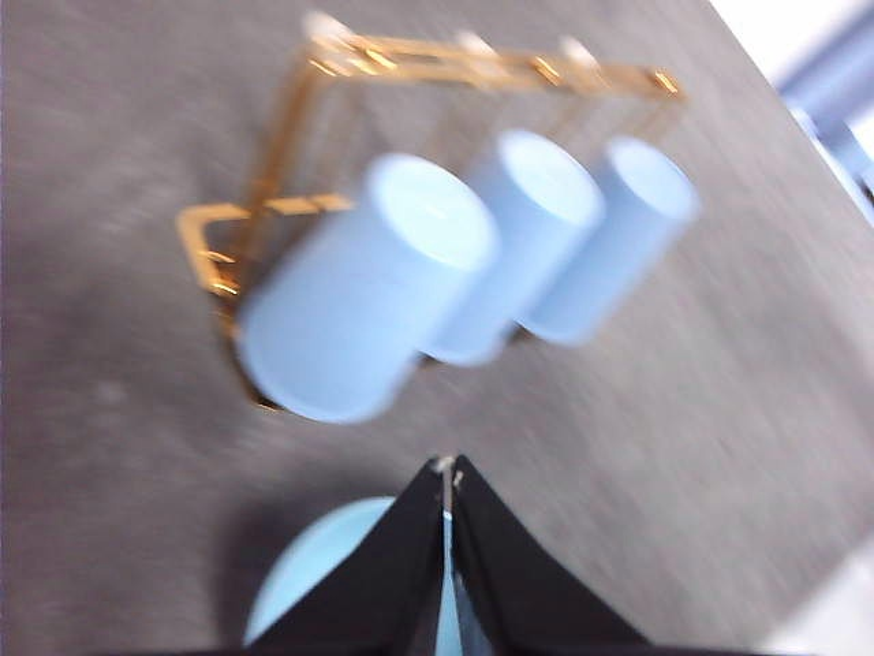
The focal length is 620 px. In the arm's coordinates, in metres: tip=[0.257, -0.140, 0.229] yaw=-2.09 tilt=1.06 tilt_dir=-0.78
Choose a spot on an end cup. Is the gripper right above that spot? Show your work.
End cup: at (362, 308)
Spot straight below the gripper: (253, 654)
Error right in the picture ≈ 0.000 m
Error up in the picture ≈ 0.105 m
Picture right, in the arm's axes = (cos(yaw), sin(yaw)) = (cos(-2.09), sin(-2.09)) = (-0.496, -0.868)
Picture up, in the arm's axes = (-sin(yaw), cos(yaw)) = (0.868, -0.496)
Move = error right × picture right + error up × picture up = 0.000 × (-0.496, -0.868) + 0.105 × (0.868, -0.496) = (0.091, -0.052) m
Goal = tip + move = (0.257, -0.140) + (0.091, -0.052) = (0.348, -0.192) m
Distance to move = √(0.091² + (-0.052)²) = 0.105 m
Lined up (within 0.02 m)? 0.105 ≥ 0.02, so no
